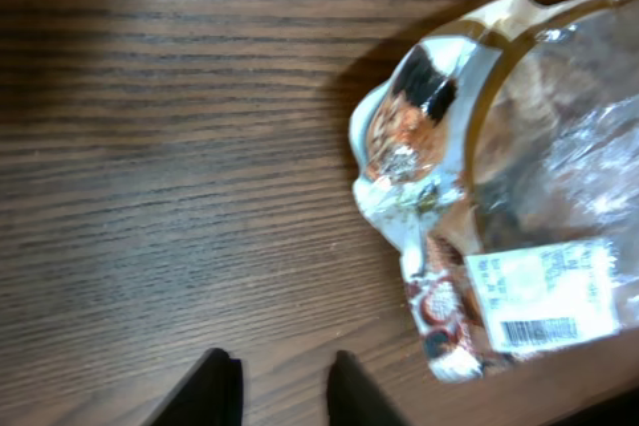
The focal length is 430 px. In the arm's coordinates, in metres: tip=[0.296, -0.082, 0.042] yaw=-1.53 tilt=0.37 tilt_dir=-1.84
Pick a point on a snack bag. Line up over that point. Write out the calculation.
Snack bag: at (499, 97)
Going straight down, the gripper lands at: (213, 242)
Error right in the picture: about 0.073 m
Error up in the picture: about 0.047 m
Picture right, in the arm's axes = (cos(yaw), sin(yaw)) = (cos(-1.53), sin(-1.53)) = (0.041, -0.999)
Picture up, in the arm's axes = (-sin(yaw), cos(yaw)) = (0.999, 0.041)
Move = error right * picture right + error up * picture up = 0.073 * (0.041, -0.999) + 0.047 * (0.999, 0.041) = (0.050, -0.071) m
Target = tip + move = (0.296, -0.082) + (0.050, -0.071) = (0.346, -0.153) m
Distance to move = sqrt(0.050^2 + (-0.071)^2) = 0.087 m
Already lined up (within 0.02 m)? 0.087 >= 0.02, so no
